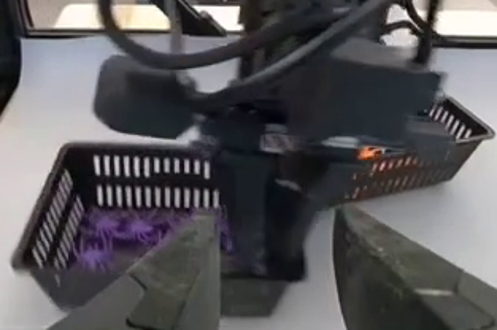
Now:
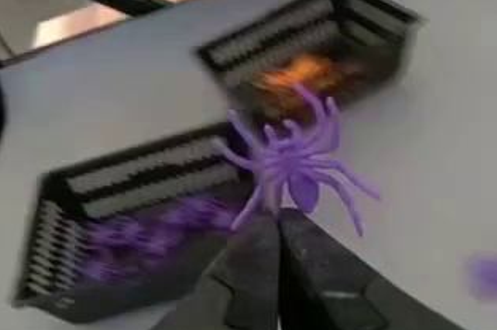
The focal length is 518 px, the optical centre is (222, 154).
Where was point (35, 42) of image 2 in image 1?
[61, 21]
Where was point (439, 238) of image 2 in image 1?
out of view
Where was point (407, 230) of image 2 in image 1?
out of view
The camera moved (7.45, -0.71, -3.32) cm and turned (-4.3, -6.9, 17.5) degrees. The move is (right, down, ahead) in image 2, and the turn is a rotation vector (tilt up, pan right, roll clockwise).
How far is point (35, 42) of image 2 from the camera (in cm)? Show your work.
Same point in image 1: (61, 21)
Lens distortion: small
Without the rotation = (61, 21) rotated by (4.3, 6.9, -17.5) degrees = (87, 29)
Parallax in x = 87 - 35 = 52 px
Pixels from centre = 87 - 222 = -135 px
Depth = (focal length * move right - pixels from centre * move ahead) / parallax = (518 * 7.45 - (-135) * (-3.32)) / 52 = (3859.1 - 448.2) / 52 = 3410.9 / 52 = 65.6 cm
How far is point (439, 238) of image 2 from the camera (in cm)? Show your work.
Same point in image 1: out of view, so can't triangulate
Depth by eye: about 31.1 cm
